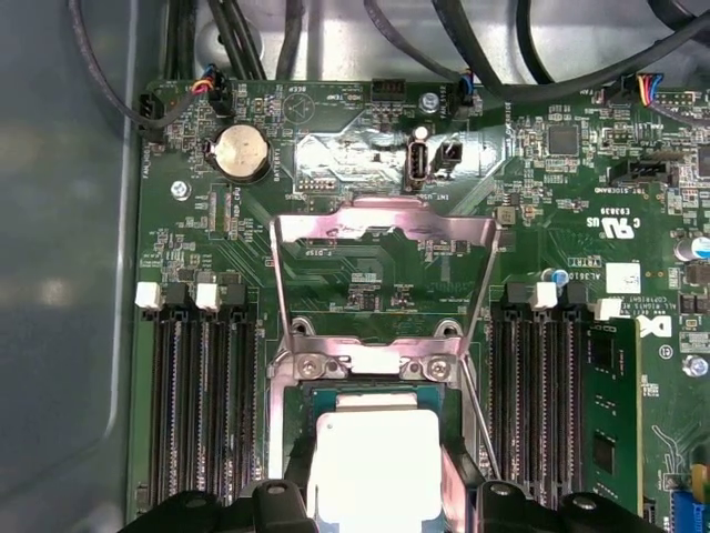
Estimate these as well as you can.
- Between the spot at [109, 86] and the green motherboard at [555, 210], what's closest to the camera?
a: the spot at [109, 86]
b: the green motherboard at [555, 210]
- a
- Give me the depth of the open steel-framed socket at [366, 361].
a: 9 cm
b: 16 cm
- b
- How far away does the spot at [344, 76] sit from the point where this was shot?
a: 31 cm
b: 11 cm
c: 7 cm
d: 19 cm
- d
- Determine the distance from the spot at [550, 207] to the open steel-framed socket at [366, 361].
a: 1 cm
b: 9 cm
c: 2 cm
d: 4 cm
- b
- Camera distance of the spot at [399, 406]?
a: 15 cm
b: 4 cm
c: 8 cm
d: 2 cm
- a
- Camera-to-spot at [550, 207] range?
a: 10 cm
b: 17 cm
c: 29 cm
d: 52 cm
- b
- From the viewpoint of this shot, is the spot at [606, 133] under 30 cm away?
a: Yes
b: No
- a
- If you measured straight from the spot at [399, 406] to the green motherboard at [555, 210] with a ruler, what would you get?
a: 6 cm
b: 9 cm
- b
